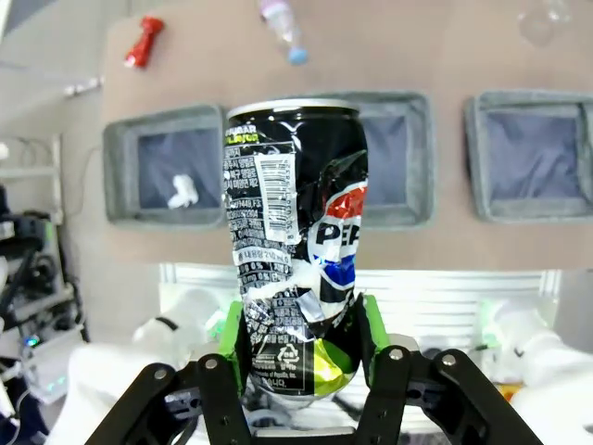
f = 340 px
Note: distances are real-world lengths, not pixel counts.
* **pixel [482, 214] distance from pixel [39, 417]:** 3.45m.
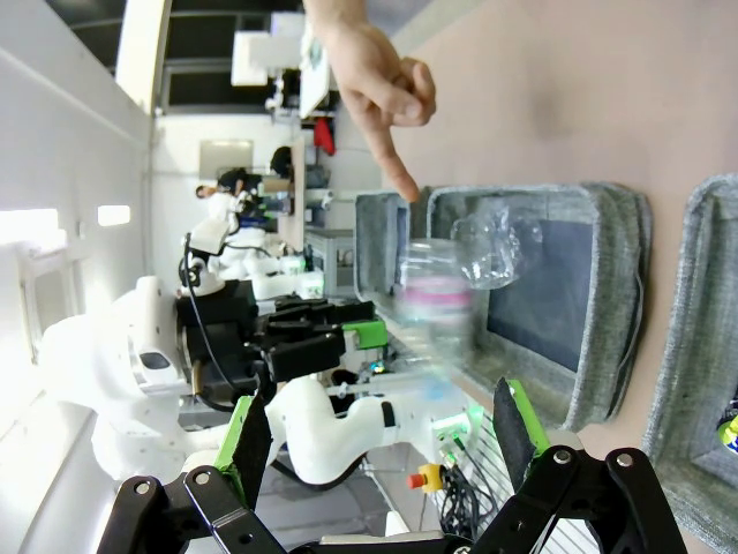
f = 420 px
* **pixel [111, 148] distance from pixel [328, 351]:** 4.37m.
